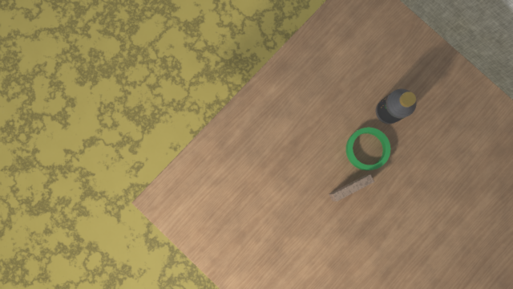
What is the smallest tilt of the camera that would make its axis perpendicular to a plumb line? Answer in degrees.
84
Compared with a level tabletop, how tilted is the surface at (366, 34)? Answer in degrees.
0
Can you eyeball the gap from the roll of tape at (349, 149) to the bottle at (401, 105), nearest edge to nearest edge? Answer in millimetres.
26
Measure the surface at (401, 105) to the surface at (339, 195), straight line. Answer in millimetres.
234
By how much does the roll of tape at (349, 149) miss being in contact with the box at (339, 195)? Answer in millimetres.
12
